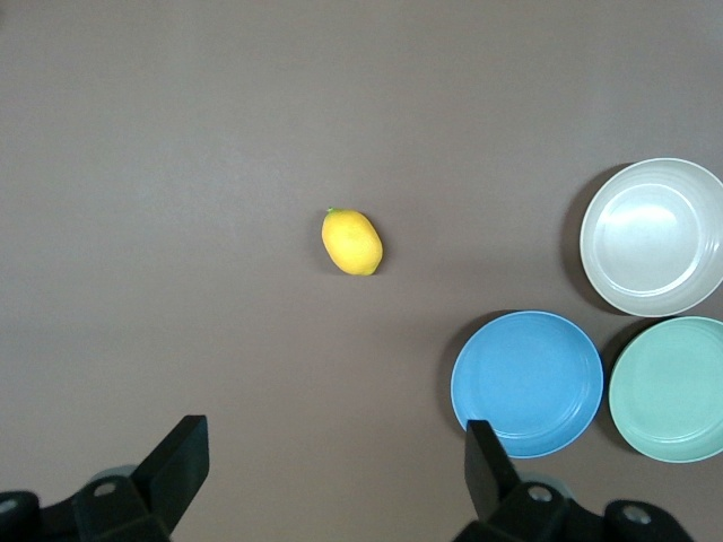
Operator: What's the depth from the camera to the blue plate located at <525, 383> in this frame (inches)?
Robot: 22.8 inches.
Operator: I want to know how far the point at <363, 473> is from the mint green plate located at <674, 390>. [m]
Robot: 0.434 metres.
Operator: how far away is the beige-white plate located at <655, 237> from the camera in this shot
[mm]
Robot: 551 millimetres.
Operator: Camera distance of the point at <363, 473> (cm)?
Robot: 60.1 centimetres.
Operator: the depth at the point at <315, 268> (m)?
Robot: 0.566 metres.
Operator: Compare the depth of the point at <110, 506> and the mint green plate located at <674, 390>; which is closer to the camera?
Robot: The point at <110, 506>.
